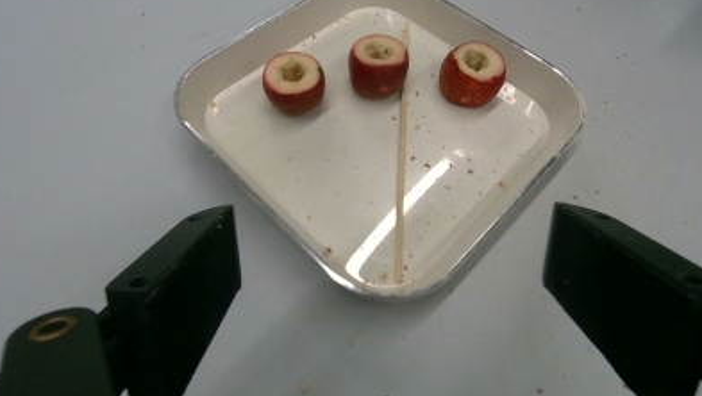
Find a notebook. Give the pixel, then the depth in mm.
can't see any notebook

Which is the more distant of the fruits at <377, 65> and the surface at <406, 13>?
the surface at <406, 13>

